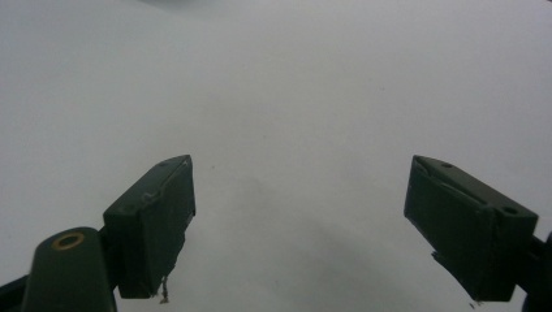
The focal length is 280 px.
The camera's distance to the spot at pixel 125,91 is greater than its distance to the spot at pixel 106,284 by 108 mm.
The camera's distance to the spot at pixel 366,59 is greater than its distance to the spot at pixel 207,186 by 74 mm.
The offset in depth of the spot at pixel 113,20 relative to the spot at pixel 370,212 is 43 mm.
The distance between the lens and the spot at pixel 440,113 is 194 mm.
A straight line from the spot at pixel 106,284 to the spot at pixel 366,59 would be 213 mm long.
Taking depth into account, the spot at pixel 207,186 and the spot at pixel 440,113 are 163 mm apart.
